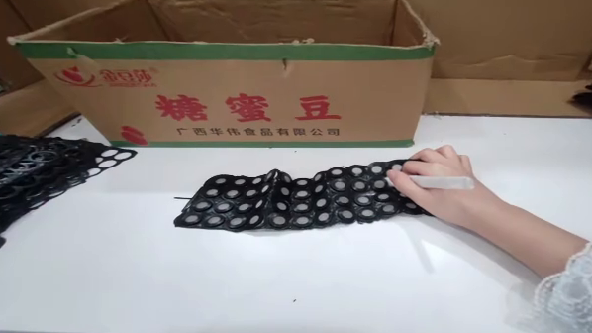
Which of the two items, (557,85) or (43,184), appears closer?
(43,184)

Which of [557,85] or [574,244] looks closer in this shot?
[574,244]

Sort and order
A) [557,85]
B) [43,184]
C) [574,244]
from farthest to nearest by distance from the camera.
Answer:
1. [557,85]
2. [43,184]
3. [574,244]

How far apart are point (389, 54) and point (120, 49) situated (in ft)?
0.853

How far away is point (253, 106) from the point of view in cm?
37.6

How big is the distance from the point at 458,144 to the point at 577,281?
269mm

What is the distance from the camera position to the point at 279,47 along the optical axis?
31.3 centimetres

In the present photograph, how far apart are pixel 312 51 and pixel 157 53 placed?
152 millimetres

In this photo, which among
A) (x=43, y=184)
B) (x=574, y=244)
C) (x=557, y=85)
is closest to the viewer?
(x=574, y=244)

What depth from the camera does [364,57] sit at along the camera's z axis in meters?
0.303

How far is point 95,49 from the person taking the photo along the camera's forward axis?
359 millimetres

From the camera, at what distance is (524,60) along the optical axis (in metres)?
0.519

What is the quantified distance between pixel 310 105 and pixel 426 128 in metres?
0.196

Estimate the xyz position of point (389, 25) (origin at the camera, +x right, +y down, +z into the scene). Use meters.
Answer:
(0.160, -0.316, 0.523)

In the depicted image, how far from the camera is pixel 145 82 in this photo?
0.376 meters

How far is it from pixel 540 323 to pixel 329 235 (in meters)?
0.181

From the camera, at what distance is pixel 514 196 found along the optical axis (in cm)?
29.0

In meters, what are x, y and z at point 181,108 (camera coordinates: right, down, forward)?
(-0.126, -0.089, 0.399)

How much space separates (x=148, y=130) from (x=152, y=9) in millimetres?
311

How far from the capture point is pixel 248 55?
32.7 cm

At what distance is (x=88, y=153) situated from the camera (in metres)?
0.465

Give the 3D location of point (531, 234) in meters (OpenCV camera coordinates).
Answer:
(0.182, 0.070, 0.208)
